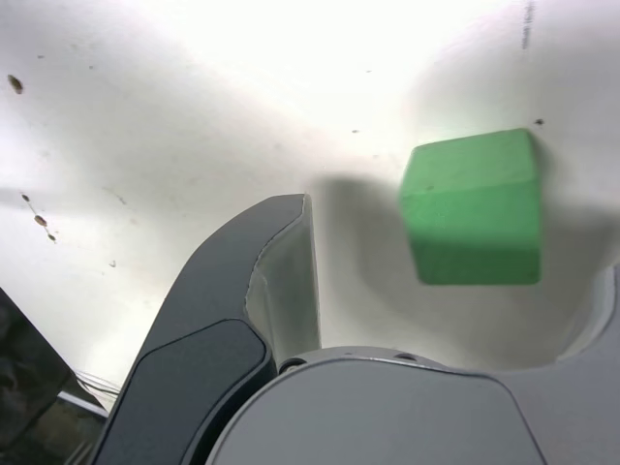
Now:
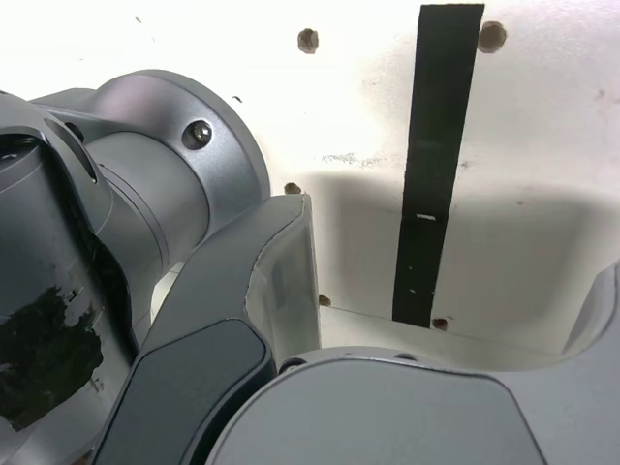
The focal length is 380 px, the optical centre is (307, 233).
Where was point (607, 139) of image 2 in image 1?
out of view
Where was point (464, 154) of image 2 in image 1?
out of view
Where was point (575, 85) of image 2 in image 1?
out of view
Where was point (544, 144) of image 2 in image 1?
out of view
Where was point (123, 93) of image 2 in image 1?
out of view
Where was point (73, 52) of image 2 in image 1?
out of view
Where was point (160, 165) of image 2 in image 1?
out of view
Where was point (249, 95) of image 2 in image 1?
out of view
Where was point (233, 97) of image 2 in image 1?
out of view
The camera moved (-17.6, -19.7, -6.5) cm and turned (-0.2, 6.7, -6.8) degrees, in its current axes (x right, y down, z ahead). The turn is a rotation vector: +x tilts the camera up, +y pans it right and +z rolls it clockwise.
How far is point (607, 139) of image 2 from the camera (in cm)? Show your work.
In image 1: out of view, so can't triangulate
Estimated depth ≈ 12.8 cm
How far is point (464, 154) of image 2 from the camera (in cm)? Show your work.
In image 1: out of view, so can't triangulate
Estimated depth ≈ 14.7 cm
